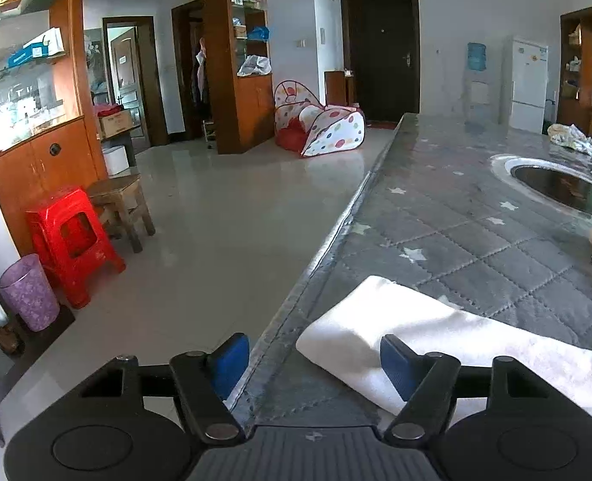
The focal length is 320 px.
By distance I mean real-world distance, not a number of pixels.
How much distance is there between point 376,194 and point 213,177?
8.254 ft

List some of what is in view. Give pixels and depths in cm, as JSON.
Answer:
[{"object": "red stool", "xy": [73, 240], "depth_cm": 127.1}, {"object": "round inset hotplate", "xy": [570, 191], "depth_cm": 37.7}]

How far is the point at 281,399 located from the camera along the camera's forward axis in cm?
14.9

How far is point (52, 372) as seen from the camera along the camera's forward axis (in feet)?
3.052

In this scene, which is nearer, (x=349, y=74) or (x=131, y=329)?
(x=131, y=329)

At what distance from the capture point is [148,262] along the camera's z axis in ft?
5.196

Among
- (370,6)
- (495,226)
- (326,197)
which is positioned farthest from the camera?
(370,6)

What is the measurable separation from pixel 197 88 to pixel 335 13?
6.834 feet

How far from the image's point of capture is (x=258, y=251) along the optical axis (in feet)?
5.207

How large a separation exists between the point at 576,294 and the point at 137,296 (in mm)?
1530

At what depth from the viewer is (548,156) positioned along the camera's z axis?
0.549 metres

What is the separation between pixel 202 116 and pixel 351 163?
214.2 cm

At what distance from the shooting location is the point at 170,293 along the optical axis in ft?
4.413

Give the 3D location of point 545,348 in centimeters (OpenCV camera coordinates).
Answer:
(14.6, 6.1, 13.5)

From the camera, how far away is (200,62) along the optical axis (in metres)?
3.006

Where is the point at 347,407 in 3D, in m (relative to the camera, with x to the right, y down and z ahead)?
(0.025, 0.082, 0.140)

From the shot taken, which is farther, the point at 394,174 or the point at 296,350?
the point at 394,174

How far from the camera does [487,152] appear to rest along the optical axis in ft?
1.758
